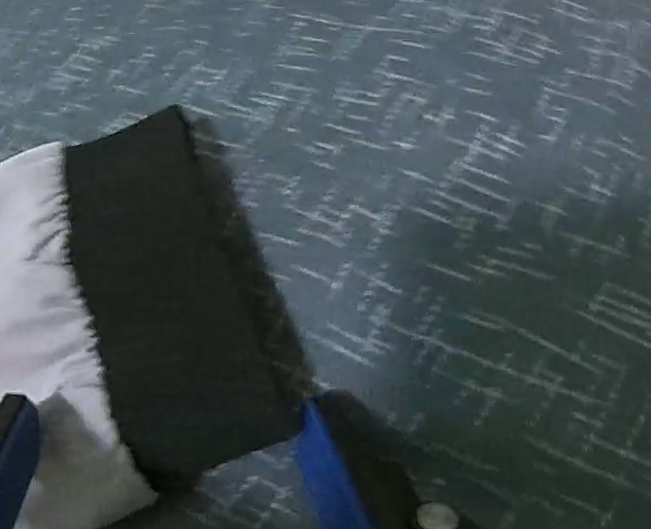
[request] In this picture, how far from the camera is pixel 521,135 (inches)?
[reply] 5.5
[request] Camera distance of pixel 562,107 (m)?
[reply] 0.140
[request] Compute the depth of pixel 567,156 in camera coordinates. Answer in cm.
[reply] 13.4
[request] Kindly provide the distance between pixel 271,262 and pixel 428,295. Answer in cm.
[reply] 4.0
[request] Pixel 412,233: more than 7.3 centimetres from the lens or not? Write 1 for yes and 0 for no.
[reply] 1
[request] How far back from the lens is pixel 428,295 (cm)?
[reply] 12.9
